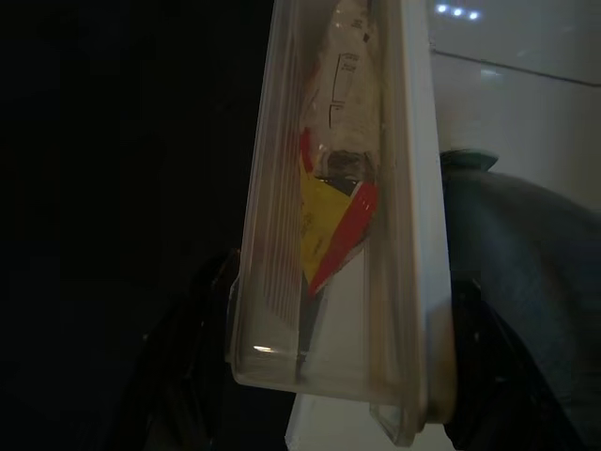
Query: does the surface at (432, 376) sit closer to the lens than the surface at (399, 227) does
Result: yes
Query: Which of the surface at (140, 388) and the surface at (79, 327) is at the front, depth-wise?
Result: the surface at (140, 388)
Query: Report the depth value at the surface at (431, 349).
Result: approximately 8.6 cm
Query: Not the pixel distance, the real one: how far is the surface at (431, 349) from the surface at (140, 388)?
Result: approximately 6.1 cm
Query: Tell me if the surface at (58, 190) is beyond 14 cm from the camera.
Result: yes
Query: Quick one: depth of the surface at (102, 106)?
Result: approximately 29.9 cm
